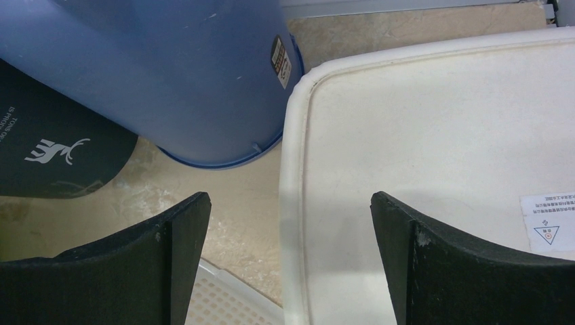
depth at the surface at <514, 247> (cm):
16.1
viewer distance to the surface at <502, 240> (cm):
16.2
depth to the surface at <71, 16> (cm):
14.6
